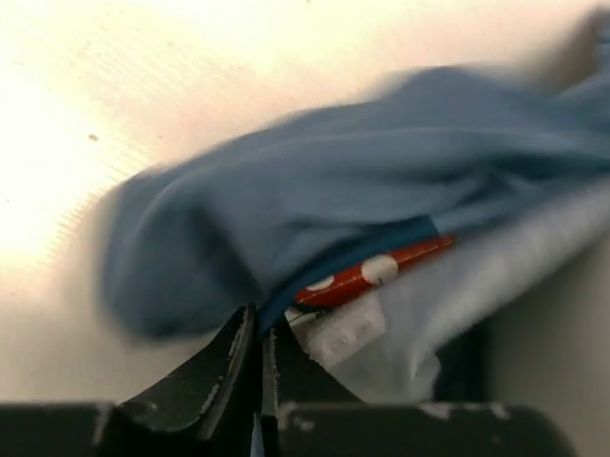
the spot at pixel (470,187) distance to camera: 16.9 cm
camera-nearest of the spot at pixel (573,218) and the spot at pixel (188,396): the spot at pixel (188,396)
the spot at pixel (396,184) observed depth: 16.6 cm
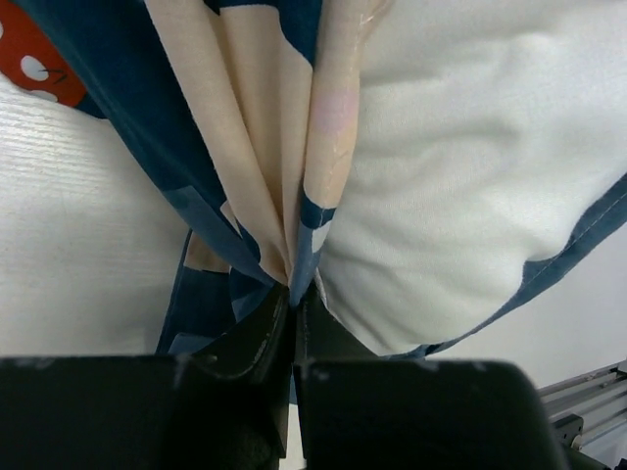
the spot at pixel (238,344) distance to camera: 8.4 cm
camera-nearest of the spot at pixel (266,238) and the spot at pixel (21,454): the spot at pixel (21,454)
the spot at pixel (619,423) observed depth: 58.3 cm
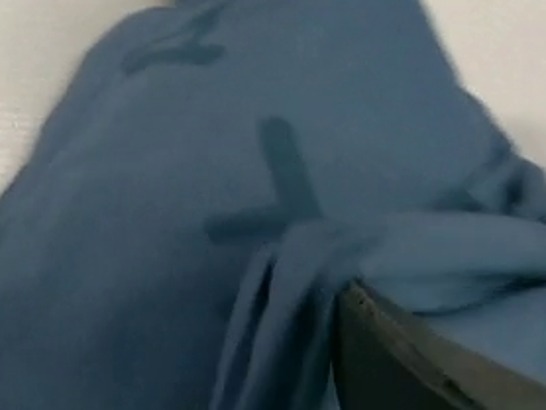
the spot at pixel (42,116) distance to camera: 34.2 cm
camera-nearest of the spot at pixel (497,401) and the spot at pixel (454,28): the spot at pixel (497,401)
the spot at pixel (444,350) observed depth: 10.8 cm
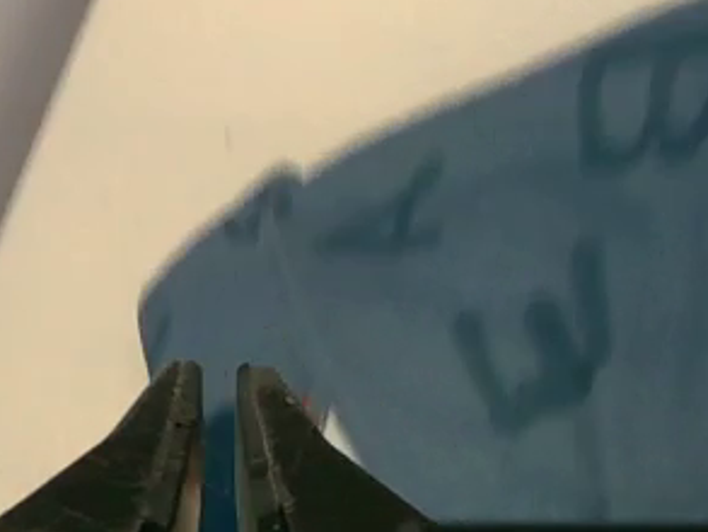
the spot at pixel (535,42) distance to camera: 54.4 cm
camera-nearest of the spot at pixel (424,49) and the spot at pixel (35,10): the spot at pixel (424,49)
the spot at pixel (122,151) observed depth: 66.4 cm
